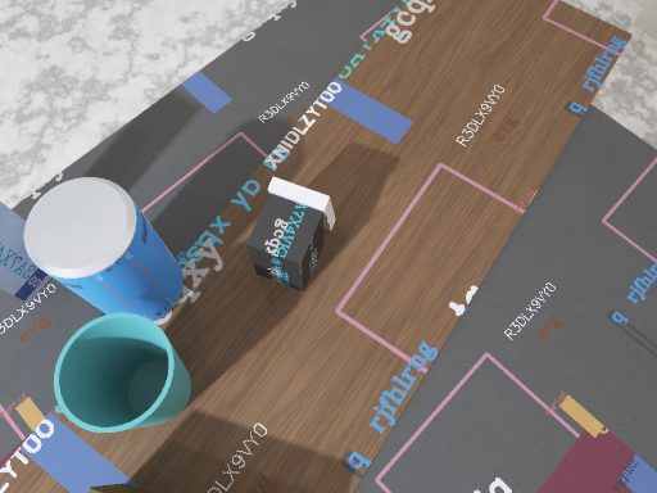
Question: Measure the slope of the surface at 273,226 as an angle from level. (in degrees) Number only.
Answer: 0

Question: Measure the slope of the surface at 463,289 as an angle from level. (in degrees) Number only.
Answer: 0

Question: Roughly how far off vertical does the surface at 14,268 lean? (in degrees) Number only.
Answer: 0

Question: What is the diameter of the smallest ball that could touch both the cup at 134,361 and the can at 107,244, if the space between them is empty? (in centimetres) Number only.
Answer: 1.6

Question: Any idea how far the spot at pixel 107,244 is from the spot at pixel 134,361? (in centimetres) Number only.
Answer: 11.6

